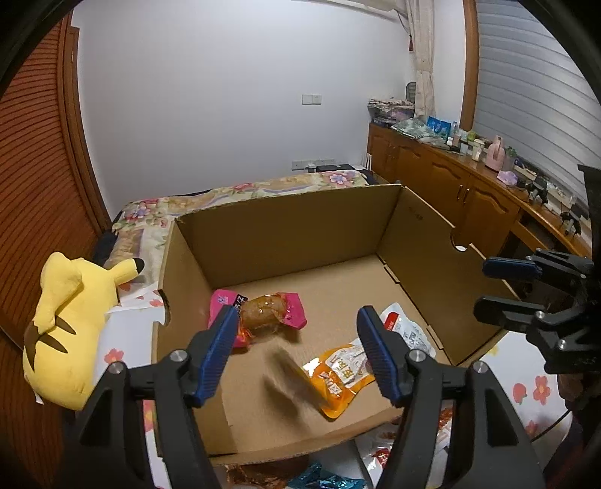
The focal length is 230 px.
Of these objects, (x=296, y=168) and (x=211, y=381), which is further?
(x=296, y=168)

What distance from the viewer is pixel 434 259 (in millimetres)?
258

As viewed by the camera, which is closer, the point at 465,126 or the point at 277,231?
the point at 277,231

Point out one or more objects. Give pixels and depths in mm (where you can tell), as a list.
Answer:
- pink-wrapped snack (263, 310): 254 mm
- open cardboard box (285, 229): 291 mm
- yellow plush toy (67, 323)
- orange pouch (341, 374): 209 mm
- blurred silver-and-orange pouch (287, 376): 224 mm

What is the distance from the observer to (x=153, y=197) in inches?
68.45

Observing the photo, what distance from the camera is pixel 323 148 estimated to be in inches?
78.27

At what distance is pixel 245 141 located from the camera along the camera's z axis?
1.738 meters

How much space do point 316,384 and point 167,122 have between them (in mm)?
1949

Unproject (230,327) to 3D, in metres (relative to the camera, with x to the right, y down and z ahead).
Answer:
(-0.033, 0.037, 0.103)

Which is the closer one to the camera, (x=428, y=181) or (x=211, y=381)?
(x=211, y=381)

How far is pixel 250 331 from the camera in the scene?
0.249 meters

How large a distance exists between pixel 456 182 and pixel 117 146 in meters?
2.559

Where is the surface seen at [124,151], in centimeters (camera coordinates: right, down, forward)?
(-144.7, -81.3, 138.2)

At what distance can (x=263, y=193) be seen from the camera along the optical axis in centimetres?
115.1

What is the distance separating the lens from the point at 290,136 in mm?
1830

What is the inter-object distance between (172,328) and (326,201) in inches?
8.84

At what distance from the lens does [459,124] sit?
1.329 meters

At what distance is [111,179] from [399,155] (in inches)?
98.14
